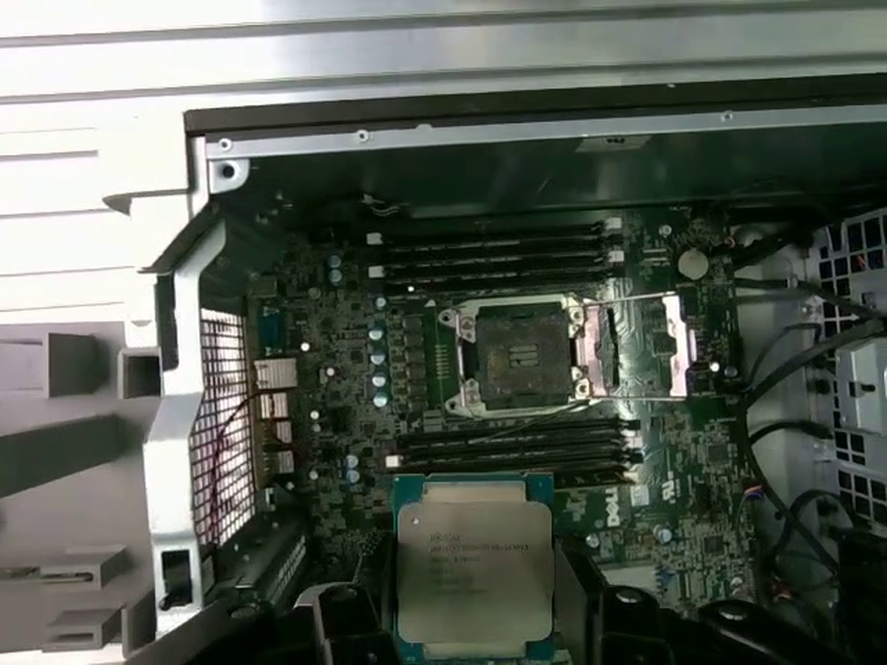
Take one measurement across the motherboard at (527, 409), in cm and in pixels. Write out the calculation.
Actual size ≈ 29.6 cm
Edge pixels: (258, 411), (732, 409)
Apparent size = √((732 − 258)² + (411 − 409)²) = 474 px
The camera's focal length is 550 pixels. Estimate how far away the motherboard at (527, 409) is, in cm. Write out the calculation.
Depth = focal length × actual size ÷ apparent size = 550 × 29.6 ÷ 474 = 34.3 cm
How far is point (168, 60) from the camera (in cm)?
36.8
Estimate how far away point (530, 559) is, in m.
0.150
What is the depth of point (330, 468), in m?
0.343
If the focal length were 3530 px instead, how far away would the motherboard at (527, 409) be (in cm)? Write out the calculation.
Depth = focal length × actual size ÷ apparent size = 3530 × 29.6 ÷ 474 = 220.4 cm
